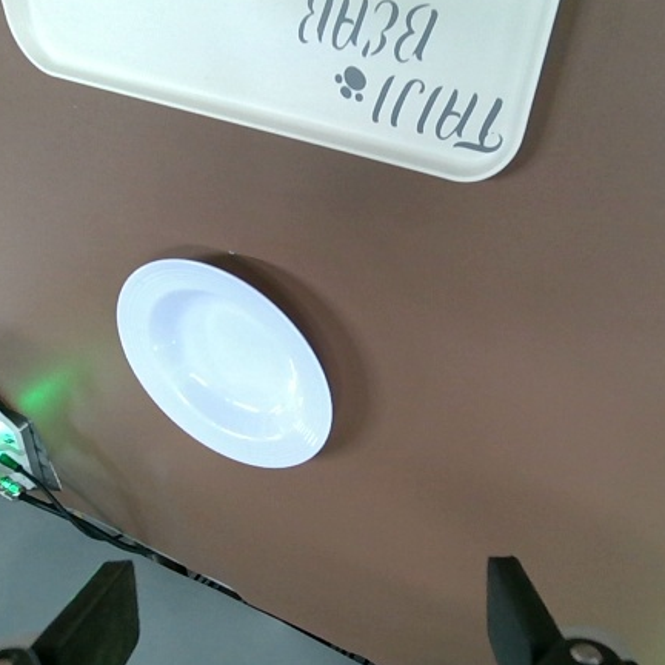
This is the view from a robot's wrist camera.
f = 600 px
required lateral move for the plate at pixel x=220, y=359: Left
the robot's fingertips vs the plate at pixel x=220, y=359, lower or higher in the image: Lower
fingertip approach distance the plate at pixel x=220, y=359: 38.8 centimeters
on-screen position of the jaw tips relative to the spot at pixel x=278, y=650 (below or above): Above
